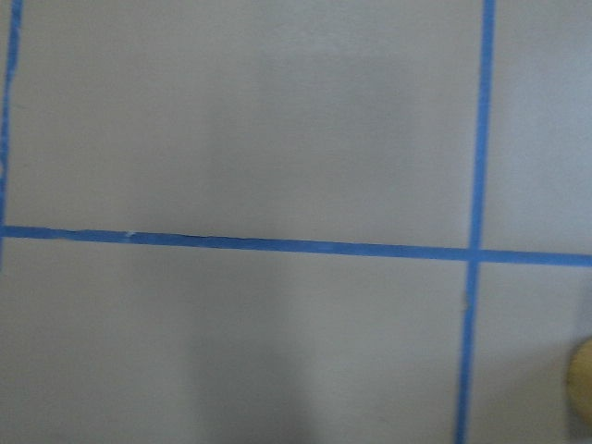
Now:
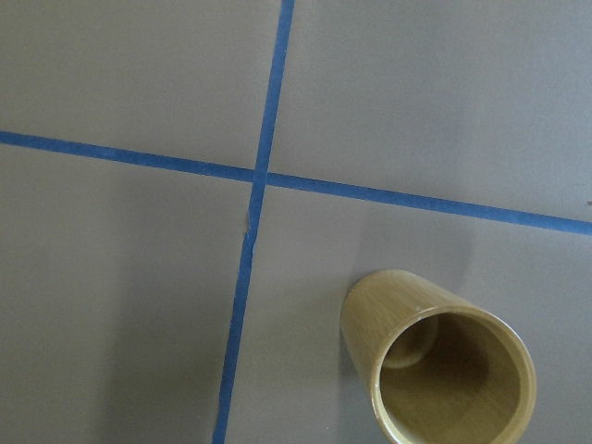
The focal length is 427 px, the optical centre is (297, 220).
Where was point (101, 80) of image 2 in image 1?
[244, 174]
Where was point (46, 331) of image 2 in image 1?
[204, 416]
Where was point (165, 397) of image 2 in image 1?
out of view
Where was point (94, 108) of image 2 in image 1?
[240, 201]
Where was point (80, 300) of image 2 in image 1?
[236, 383]
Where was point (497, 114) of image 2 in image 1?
out of view
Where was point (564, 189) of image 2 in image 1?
out of view
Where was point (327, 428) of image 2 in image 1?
out of view
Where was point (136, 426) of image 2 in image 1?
out of view
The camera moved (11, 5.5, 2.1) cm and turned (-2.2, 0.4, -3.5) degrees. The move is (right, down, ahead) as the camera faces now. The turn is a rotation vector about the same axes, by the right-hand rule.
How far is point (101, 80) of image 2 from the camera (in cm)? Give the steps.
Match in image 1: (244, 174)
Lens distortion: small
Without the rotation = (244, 174) rotated by (2.2, -0.4, 3.5) degrees = (244, 154)
Shift in x = 244 − 101 = 143 px
Pixels from centre = 244 − 297 = -53 px
Depth = (focal length × move right − pixels from centre × move ahead) ÷ shift = (427 × 11 − (-53) × 2.1) ÷ 143 = (4697 − (-111.3)) ÷ 143 = 4808.3 ÷ 143 = 33.6 cm
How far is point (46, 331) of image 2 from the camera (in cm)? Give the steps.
Match in image 1: (204, 416)
Lens distortion: small
Without the rotation = (204, 416) rotated by (2.2, -0.4, 3.5) degrees = (191, 391)
Shift in x = 191 − 46 = 145 px
Pixels from centre = 191 − 297 = -106 px
Depth = (focal length × move right − pixels from centre × move ahead) ÷ shift = (427 × 11 − (-106) × 2.1) ÷ 145 = (4697 − (-222.6)) ÷ 145 = 4919.6 ÷ 145 = 33.9 cm
